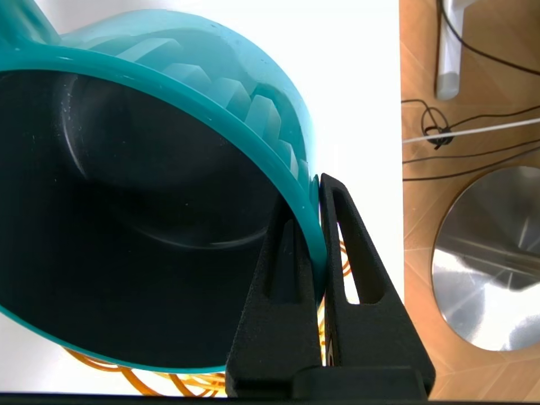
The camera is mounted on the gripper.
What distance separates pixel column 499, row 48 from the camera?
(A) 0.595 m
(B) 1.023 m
B
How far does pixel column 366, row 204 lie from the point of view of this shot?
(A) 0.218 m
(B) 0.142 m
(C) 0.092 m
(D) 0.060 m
A
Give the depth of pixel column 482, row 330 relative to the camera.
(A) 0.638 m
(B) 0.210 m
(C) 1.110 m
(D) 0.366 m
C
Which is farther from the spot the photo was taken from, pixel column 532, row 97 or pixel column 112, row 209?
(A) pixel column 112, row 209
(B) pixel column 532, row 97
B
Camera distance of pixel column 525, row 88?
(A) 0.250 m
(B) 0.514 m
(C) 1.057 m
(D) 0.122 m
C
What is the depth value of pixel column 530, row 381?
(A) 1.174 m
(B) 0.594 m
A
